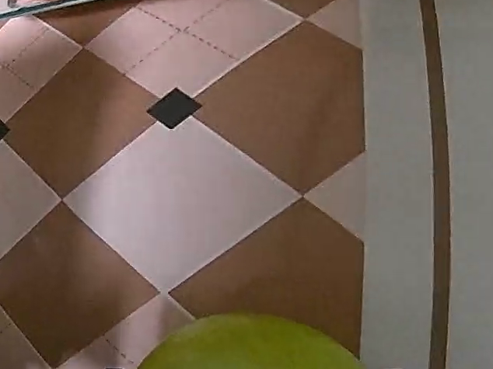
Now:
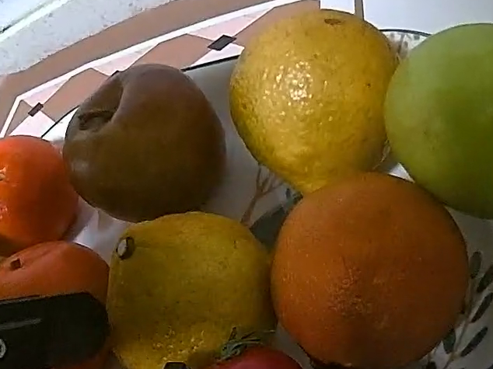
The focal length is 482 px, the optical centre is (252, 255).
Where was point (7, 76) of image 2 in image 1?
out of view
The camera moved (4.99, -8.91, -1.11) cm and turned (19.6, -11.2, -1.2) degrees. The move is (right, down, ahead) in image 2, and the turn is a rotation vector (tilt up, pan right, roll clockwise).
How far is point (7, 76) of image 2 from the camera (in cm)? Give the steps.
Match in image 1: out of view, so can't triangulate
Depth ≈ 38.3 cm
